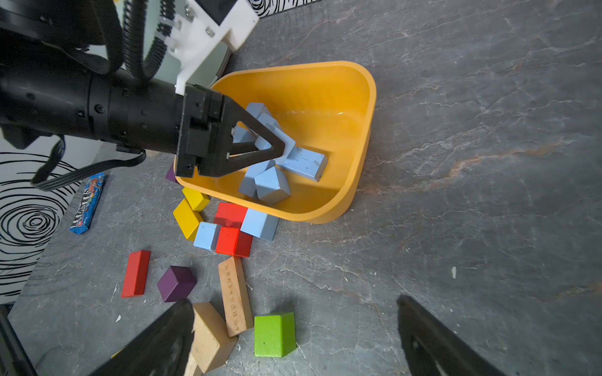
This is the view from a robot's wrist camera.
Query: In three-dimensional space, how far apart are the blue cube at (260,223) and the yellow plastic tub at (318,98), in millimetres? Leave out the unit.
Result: 164
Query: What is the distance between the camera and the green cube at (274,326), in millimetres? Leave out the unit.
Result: 192
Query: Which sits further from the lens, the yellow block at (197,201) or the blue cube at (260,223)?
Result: yellow block
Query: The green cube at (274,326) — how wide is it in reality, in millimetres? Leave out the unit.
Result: 38
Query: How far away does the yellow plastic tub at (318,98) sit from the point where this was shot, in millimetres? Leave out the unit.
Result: 272
